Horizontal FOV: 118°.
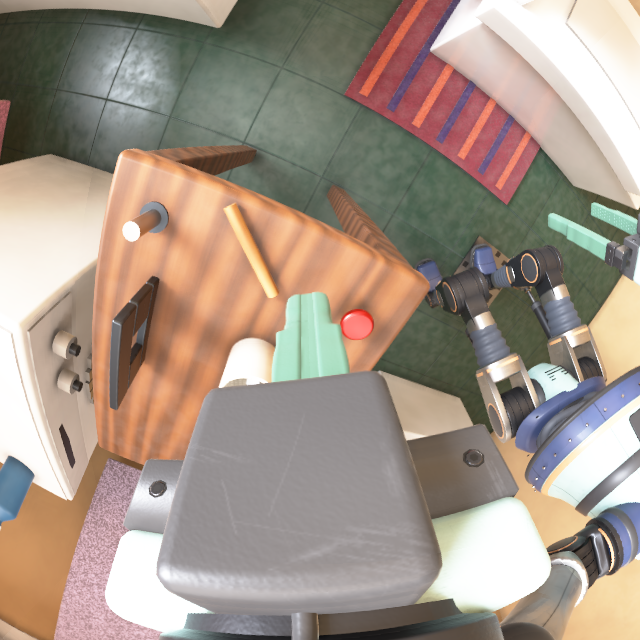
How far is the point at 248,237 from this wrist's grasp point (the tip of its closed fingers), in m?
0.169

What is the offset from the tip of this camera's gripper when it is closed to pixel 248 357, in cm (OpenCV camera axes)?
(-7.5, 4.9, 17.6)

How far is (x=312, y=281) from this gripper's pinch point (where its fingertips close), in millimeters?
183

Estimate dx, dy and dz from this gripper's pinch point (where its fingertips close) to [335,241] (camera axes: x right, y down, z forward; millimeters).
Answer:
(23, -77, 156)

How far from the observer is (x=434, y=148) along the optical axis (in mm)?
946

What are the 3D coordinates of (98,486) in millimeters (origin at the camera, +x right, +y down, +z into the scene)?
(-827, 622, 834)

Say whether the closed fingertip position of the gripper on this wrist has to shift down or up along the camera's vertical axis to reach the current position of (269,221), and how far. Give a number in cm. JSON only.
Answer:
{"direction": "up", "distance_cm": 9.5}

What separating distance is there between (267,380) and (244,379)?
0.278 ft

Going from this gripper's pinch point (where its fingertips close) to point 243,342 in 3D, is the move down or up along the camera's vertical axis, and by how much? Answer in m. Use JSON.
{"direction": "down", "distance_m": 0.034}

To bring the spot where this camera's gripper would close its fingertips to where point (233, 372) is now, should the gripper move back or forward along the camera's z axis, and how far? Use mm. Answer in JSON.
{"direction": "forward", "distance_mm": 156}

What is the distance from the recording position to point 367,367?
42.0 centimetres

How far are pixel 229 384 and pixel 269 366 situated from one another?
63mm

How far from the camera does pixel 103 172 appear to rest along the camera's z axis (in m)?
0.882

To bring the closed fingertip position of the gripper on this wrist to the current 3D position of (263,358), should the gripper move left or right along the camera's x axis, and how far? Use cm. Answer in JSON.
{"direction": "left", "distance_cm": 5.9}

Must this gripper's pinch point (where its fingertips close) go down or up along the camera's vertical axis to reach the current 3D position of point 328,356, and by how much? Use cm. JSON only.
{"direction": "down", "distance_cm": 2.0}

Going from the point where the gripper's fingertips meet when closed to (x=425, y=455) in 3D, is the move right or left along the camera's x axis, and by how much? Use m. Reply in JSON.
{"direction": "right", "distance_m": 0.028}

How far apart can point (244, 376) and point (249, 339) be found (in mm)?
69

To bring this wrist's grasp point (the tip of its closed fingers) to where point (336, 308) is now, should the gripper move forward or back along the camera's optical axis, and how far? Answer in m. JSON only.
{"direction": "forward", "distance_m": 0.199}

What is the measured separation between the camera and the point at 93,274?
50.8 cm

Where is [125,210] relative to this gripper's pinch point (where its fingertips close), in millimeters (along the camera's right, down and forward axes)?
(-211, -115, 116)
